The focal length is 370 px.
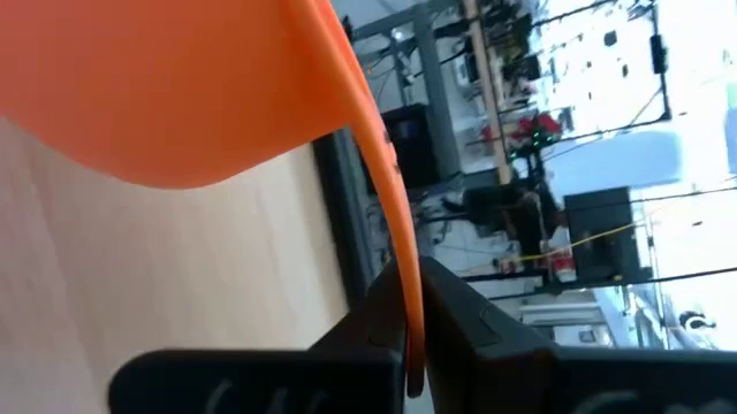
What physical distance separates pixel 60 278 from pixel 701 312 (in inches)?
169.97

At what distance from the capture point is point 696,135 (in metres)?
2.896

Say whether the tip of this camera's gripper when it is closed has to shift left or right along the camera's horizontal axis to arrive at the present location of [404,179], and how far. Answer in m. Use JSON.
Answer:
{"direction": "right", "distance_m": 0.210}

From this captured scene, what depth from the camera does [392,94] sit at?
105.75 inches

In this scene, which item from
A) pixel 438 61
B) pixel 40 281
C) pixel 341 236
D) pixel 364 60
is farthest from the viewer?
pixel 364 60

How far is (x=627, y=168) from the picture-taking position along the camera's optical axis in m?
3.030

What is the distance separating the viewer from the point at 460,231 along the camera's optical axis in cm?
289.1

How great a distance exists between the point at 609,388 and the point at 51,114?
0.290ft

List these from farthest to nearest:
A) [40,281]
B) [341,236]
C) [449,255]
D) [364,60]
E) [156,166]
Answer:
1. [449,255]
2. [364,60]
3. [341,236]
4. [40,281]
5. [156,166]

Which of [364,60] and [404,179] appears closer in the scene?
[404,179]

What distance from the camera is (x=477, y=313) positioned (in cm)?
7.1

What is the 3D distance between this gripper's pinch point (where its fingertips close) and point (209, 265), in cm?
9.5

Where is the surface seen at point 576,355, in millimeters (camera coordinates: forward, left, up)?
(36, -20, -14)

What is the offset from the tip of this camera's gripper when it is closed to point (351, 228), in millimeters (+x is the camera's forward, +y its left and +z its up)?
(149, 23, 6)

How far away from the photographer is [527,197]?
253.6 cm

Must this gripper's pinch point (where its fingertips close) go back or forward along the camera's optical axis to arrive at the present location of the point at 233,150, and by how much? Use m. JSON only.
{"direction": "back", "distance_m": 0.041}

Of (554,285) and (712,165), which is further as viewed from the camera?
(712,165)

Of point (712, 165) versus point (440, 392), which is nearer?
point (440, 392)

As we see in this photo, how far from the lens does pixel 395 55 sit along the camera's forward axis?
102.50 inches

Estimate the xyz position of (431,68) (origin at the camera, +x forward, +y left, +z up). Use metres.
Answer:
(2.339, -0.386, 0.893)

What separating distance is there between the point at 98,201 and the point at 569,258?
2.716 m

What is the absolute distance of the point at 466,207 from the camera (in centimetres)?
276.7

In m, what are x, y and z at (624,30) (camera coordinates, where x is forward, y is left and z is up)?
(2.939, -2.025, 1.433)

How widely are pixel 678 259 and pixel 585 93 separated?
1543 millimetres

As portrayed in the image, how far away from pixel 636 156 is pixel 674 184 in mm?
358

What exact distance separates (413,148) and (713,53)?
252.2 cm

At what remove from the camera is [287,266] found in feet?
0.688
